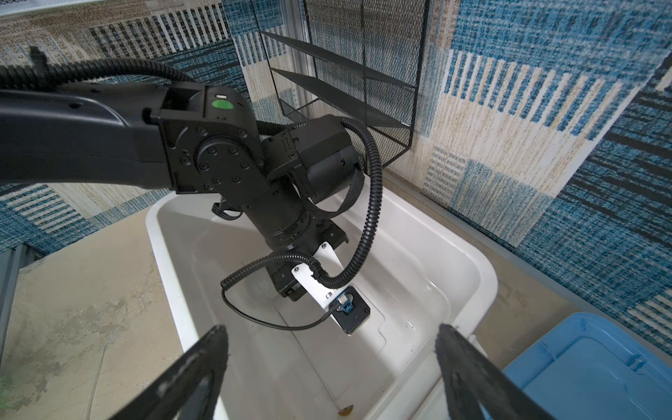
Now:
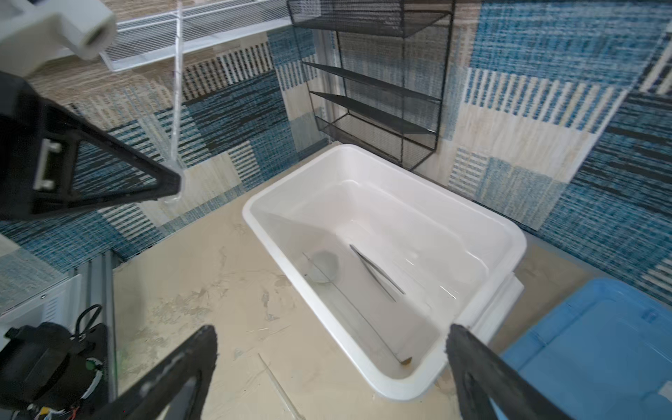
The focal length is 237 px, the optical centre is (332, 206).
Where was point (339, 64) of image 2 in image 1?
[309, 39]
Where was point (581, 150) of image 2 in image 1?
[574, 160]
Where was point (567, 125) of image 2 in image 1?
[560, 128]
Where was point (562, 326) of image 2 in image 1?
[534, 371]
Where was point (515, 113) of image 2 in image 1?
[500, 110]
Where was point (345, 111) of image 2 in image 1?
[315, 96]
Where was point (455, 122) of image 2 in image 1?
[433, 116]
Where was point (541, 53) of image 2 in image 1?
[537, 33]
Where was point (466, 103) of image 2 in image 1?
[445, 93]
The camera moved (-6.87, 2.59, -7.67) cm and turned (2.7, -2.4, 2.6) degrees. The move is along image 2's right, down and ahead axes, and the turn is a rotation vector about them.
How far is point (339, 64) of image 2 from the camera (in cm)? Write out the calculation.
Same point in image 1: (309, 39)
Lens distortion: small, but non-square pixels can throw off triangulation
Estimated depth ~ 67.7 cm
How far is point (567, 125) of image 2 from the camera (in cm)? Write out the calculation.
Same point in image 1: (560, 128)
Lens distortion: small
Without the rotation = (560, 128) rotated by (-2.7, 2.4, -2.6) degrees = (572, 127)
Parallax in x = 572 - 567 = 5 px, too small to triangulate
Estimated depth ~ 36.9 cm
